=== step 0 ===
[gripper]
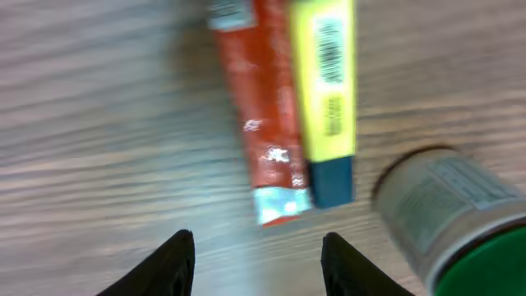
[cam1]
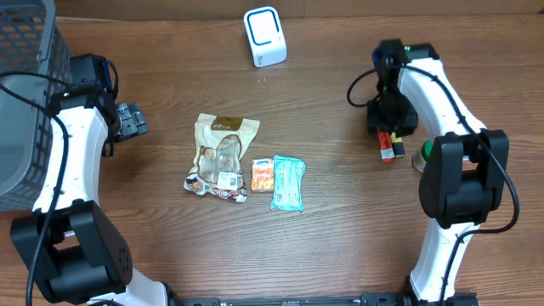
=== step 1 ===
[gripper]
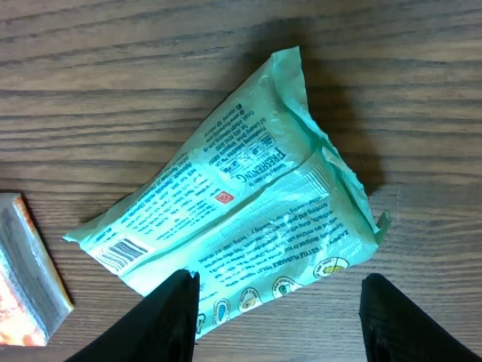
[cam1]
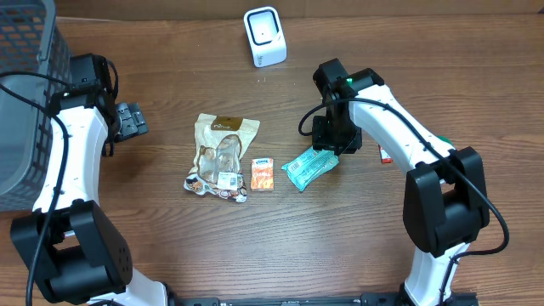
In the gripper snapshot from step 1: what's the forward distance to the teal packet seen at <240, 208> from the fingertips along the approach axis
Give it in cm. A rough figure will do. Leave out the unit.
4

